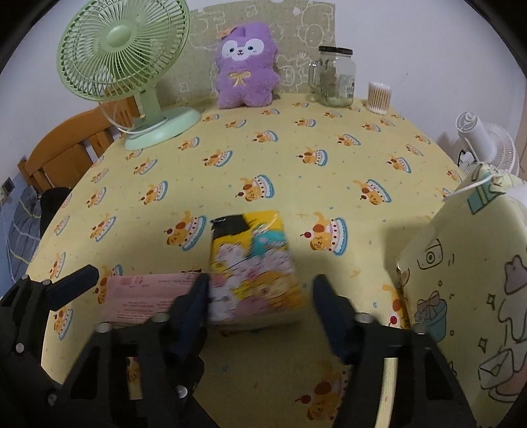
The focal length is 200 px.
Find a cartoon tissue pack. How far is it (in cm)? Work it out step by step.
Location: (253, 263)
Opposite edges: (210, 274), (294, 266)
Apparent size = √((294 − 210)² + (274 − 266)²) = 84 px
Physical size ≈ 4.7 cm
Depth = focal length × physical size ÷ apparent size = 200 × 4.7 ÷ 84 = 11.2 cm
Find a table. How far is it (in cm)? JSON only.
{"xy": [263, 148], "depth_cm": 24.7}
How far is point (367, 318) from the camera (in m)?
0.072
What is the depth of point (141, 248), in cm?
15.9
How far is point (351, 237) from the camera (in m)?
0.149
